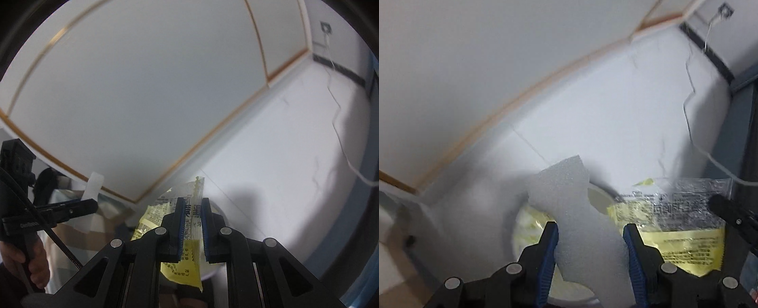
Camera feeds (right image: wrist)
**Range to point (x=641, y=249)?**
3.3 inches

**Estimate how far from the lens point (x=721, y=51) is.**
37.2 inches

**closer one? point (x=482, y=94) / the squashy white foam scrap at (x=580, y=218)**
The squashy white foam scrap at (x=580, y=218)

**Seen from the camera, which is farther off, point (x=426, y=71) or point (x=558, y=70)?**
Point (x=558, y=70)

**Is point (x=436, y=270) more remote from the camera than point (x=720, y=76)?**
No

